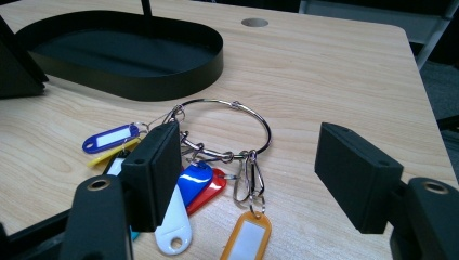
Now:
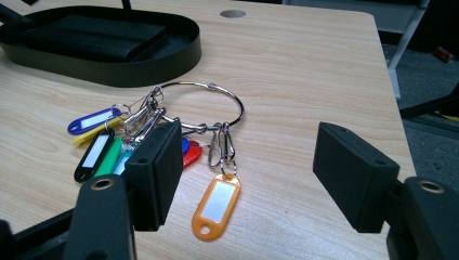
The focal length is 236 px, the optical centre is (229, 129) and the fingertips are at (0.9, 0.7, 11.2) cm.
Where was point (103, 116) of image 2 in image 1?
[120, 133]
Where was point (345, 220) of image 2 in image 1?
out of view
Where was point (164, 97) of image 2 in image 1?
[186, 116]
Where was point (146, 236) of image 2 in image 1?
out of view
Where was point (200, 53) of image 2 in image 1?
[222, 66]
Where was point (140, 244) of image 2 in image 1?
out of view
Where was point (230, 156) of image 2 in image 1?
[258, 191]
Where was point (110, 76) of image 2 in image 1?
[129, 89]
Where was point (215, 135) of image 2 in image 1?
[242, 165]
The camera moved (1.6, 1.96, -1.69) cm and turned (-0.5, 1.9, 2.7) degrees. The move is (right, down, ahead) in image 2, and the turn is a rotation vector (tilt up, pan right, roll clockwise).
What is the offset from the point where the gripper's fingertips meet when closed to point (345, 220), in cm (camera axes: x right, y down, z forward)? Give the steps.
Same point in image 1: out of view, so can't triangulate
Depth by eye ≈ 14.9 cm
Right of the camera = (x - centre x) · depth / focal length = (345 - 229) · 14.9 / 236 = 7.3 cm
Down from the camera = (y - centre y) · depth / focal length = (220 - 129) · 14.9 / 236 = 5.7 cm
Offset = (right, down, depth) - fingertips = (7.3, 5.7, 14.9) - (0.9, 0.7, 11.2) = (6.4, 5.0, 3.7) cm
Would the fingertips close on that exact spot? no
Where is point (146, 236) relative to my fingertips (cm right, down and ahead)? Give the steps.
Same point in image 1: out of view, so can't triangulate
Depth by eye ≈ 14.4 cm
Right of the camera = (x - centre x) · depth / focal length = (146 - 229) · 14.4 / 236 = -5.1 cm
Down from the camera = (y - centre y) · depth / focal length = (236 - 129) · 14.4 / 236 = 6.5 cm
Offset = (right, down, depth) - fingertips = (-5.1, 6.5, 14.4) - (0.9, 0.7, 11.2) = (-6.0, 5.8, 3.2) cm
Would the fingertips close on that exact spot? no
